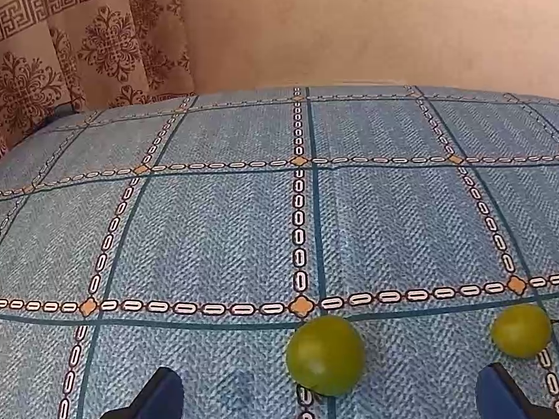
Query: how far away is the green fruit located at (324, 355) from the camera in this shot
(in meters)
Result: The green fruit located at (324, 355) sits about 0.156 meters away.
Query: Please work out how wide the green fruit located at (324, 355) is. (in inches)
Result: 1.3 inches wide.
